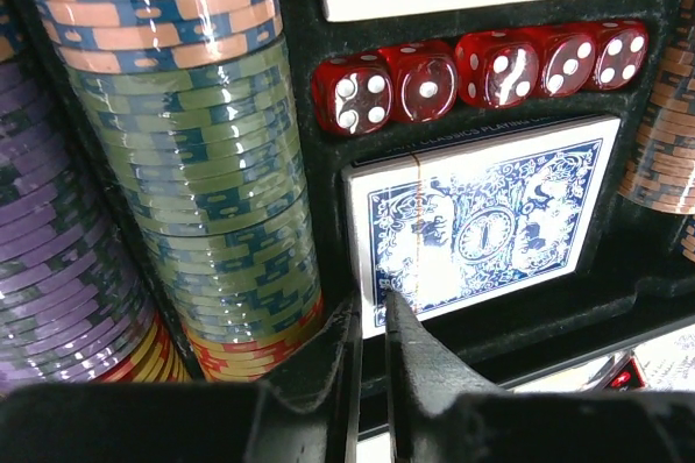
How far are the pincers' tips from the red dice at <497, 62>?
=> 3.2 inches away.
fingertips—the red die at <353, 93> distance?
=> The red die at <353, 93> is 2.7 inches away.
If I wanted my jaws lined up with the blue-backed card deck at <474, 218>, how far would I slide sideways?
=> For the blue-backed card deck at <474, 218>: 1.2 inches right.
